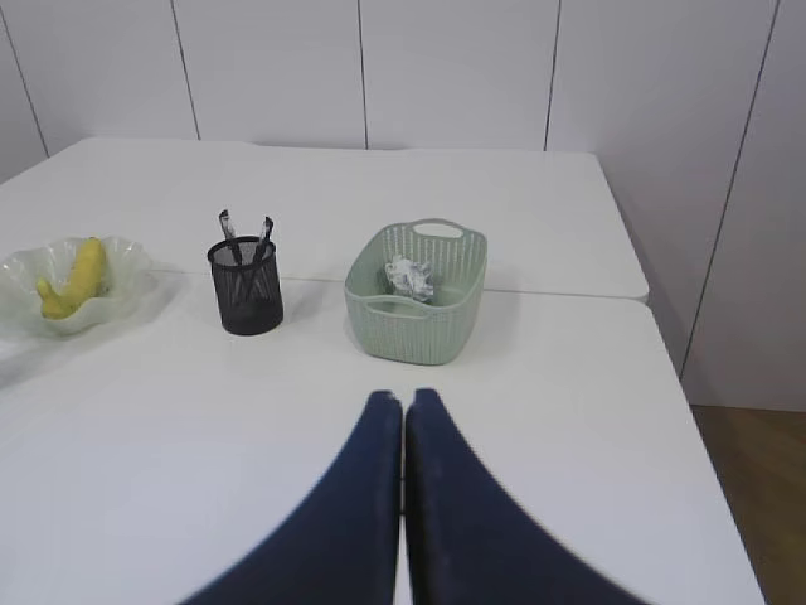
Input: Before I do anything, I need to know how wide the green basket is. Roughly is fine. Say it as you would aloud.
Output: Sixteen centimetres
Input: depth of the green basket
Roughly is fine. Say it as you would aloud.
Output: Sixty-nine centimetres
